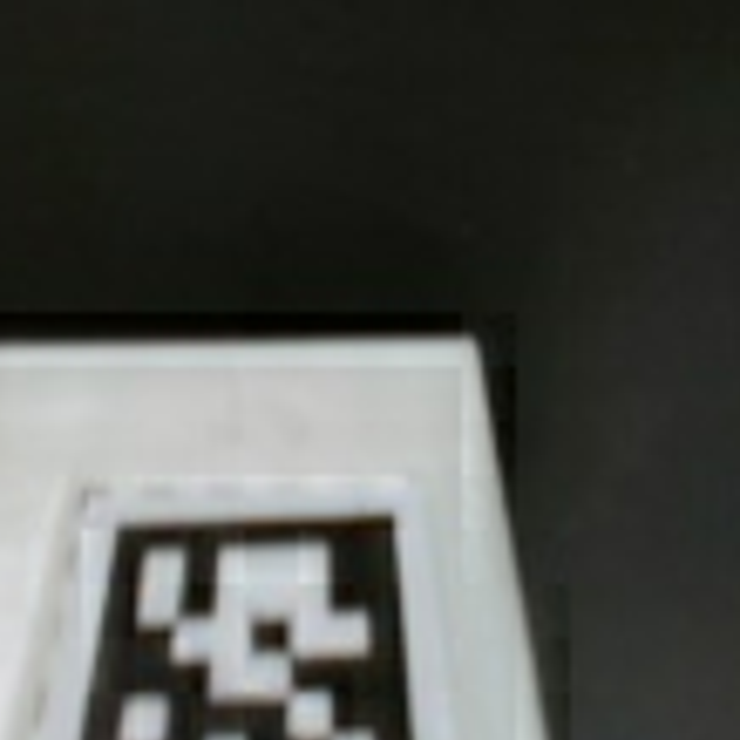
What's the camera's distance to pixel 112,139 (centimetres)? Just the number.
10.1
Let me check the distance from pixel 112,139 to pixel 458,532. (Unit: centimetres) Just the number.
4.3
If you measured from the camera, would pixel 661,627 or pixel 71,709 be closer?
pixel 71,709
